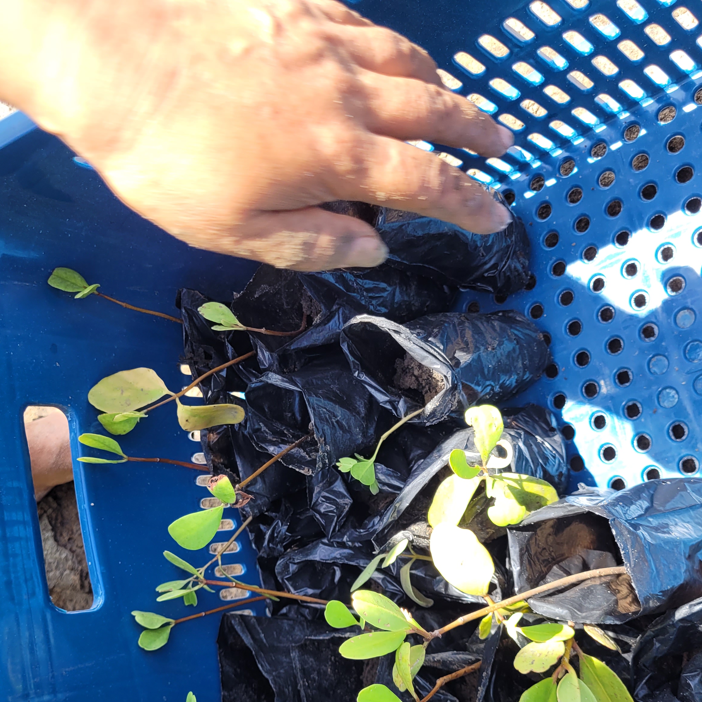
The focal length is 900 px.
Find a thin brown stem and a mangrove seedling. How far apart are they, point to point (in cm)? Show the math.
Thin brown stem: pixel (526, 596), depth ≈ 42.9 cm
Mangrove seedling: pixel (535, 656), depth ≈ 41.5 cm
Gap across the image ≈ 2.6 cm
Depth gap = 42.9 − 41.5 = 1.4 cm
Total distance = √(gap across the image² + depth gap²) = √(2.6² + 1.4²) = 3.0 cm
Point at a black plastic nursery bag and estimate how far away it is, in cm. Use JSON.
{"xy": [645, 543], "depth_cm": 42.9}
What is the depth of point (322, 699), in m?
0.545
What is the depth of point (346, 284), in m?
0.564
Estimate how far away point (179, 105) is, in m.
0.332
